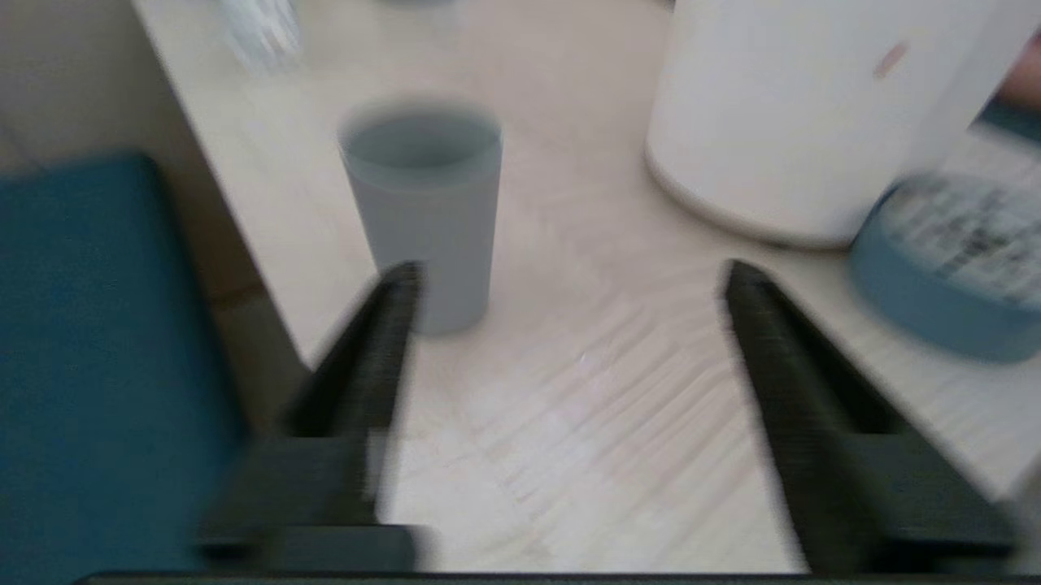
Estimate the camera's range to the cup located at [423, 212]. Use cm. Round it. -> 25 cm
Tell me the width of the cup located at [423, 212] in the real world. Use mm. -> 69 mm
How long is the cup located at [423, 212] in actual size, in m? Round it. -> 0.13 m
